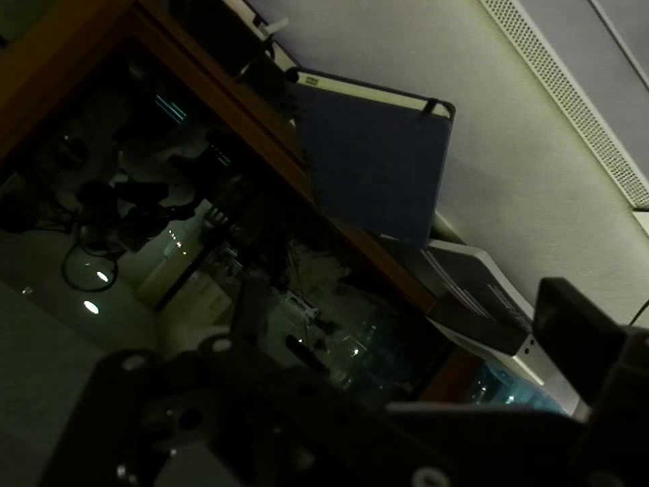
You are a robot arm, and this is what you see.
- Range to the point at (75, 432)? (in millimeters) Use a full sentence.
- Looking through the camera, the point at (75, 432) is about 86 millimeters away.
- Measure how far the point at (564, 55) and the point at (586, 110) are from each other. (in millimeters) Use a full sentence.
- distance from the point at (564, 55) to the point at (586, 110) is roughly 65 millimeters
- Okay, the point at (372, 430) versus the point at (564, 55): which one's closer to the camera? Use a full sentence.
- When the point at (372, 430) and the point at (564, 55) are compared by distance to the camera, the closer is the point at (372, 430).
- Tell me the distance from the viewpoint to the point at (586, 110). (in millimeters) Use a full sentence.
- Looking through the camera, the point at (586, 110) is about 523 millimeters away.
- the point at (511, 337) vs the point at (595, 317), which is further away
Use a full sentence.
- Ranking the point at (511, 337) and the point at (595, 317) by depth, the farther comes out as the point at (511, 337).
